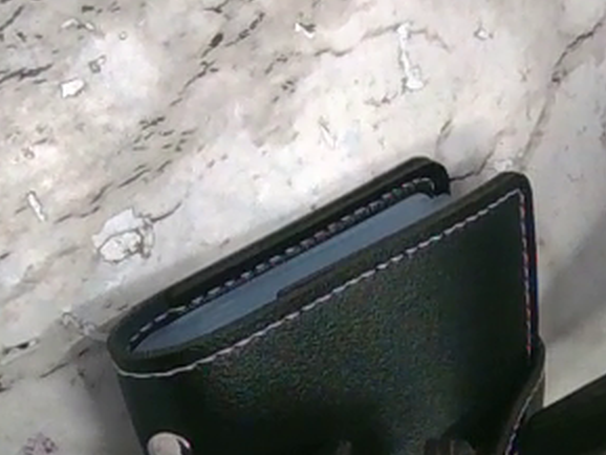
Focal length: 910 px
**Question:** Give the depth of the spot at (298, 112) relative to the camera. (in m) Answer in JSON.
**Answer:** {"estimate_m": 0.147}

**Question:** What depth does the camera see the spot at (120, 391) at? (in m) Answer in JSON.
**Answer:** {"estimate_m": 0.137}

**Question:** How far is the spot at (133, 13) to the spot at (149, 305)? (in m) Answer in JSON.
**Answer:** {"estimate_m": 0.040}

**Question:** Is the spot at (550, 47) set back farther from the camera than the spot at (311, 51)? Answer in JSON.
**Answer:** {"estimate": true}

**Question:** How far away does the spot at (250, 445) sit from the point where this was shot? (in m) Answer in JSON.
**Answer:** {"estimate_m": 0.137}

